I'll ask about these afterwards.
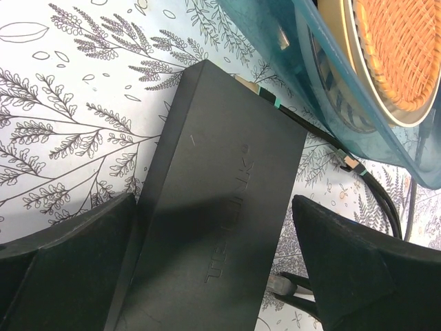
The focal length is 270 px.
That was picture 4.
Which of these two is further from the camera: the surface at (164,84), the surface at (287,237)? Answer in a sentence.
The surface at (287,237) is deeper.
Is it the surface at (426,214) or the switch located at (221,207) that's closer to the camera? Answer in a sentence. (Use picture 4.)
The switch located at (221,207) is nearer.
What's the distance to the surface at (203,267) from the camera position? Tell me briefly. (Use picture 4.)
Approximately 156 millimetres.
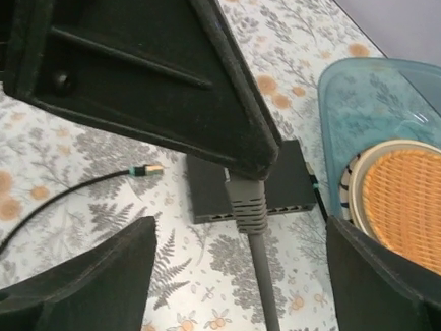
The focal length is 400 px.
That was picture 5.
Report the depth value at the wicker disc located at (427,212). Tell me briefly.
Depth: 491 millimetres.
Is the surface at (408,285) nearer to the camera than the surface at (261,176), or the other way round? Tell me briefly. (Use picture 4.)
The surface at (408,285), it seems.
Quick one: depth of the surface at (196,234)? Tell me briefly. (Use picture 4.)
152 millimetres, roughly.
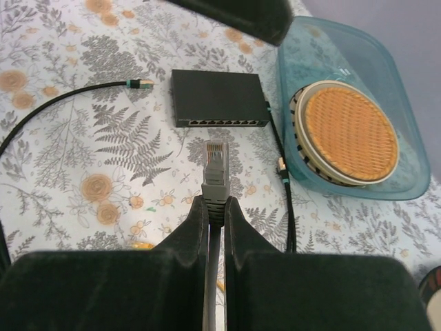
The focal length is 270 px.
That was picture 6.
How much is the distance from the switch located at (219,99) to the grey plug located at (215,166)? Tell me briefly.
roughly 340 millimetres
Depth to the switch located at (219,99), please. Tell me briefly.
454 millimetres.
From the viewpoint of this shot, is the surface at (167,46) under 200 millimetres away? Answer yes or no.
No.
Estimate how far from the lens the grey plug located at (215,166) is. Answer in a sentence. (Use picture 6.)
It's roughly 134 millimetres from the lens.
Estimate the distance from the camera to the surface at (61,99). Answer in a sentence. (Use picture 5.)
I'd say 127 millimetres.
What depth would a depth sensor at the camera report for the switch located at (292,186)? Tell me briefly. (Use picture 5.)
About 517 millimetres.
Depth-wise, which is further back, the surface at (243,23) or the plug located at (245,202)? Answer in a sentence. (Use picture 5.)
The surface at (243,23) is further away.
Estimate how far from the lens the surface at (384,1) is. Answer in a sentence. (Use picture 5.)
It's roughly 689 millimetres from the lens.
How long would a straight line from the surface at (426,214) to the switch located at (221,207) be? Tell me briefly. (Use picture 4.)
Somewhere around 447 millimetres.
